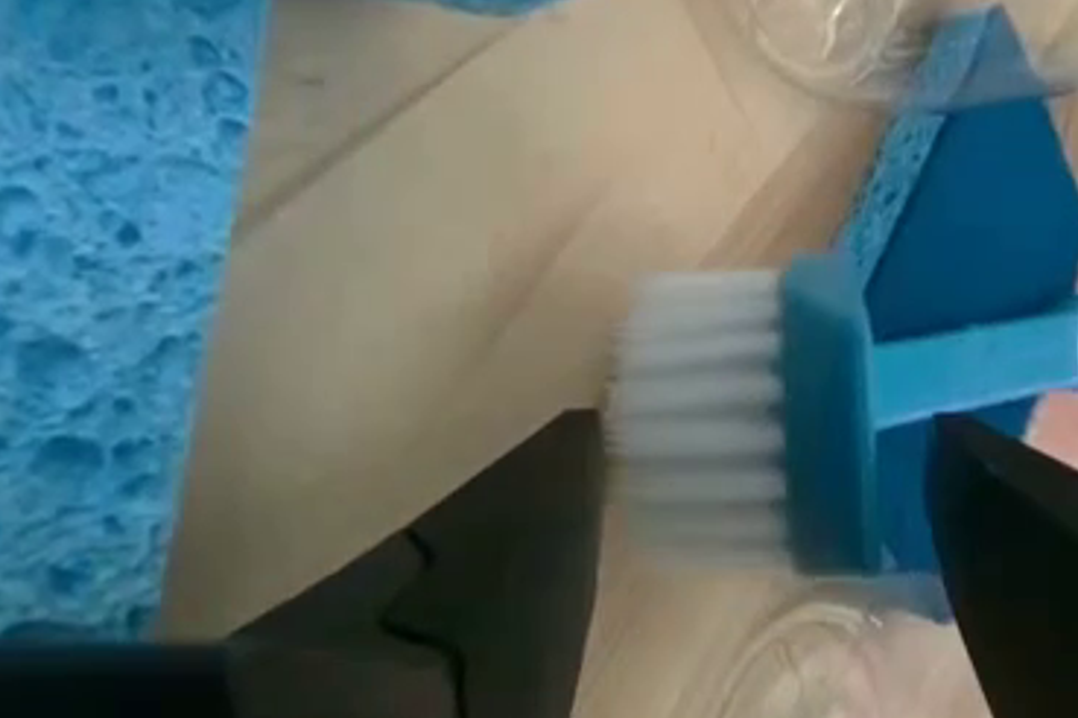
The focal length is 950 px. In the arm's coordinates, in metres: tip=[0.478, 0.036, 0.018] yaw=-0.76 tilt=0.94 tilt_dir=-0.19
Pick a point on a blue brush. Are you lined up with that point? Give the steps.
Blue brush: pixel (763, 389)
Where the gripper would land if it went straight down: (769, 449)
Error right in the picture ~ -0.001 m
Error up in the picture ~ 0.007 m
Picture right, in the arm's axes = (cos(yaw), sin(yaw)) = (cos(-0.76), sin(-0.76)) = (0.725, -0.689)
Picture up, in the arm's axes = (-sin(yaw), cos(yaw)) = (0.689, 0.725)
Move = error right * picture right + error up * picture up = -0.001 * (0.725, -0.689) + 0.007 * (0.689, 0.725) = (0.004, 0.006) m
Goal = tip + move = (0.478, 0.036) + (0.004, 0.006) = (0.482, 0.042) m
Distance to move = sqrt(0.004**2 + 0.006**2) = 0.007 m
Lined up (within 0.02 m)? 0.007 < 0.02, so yes
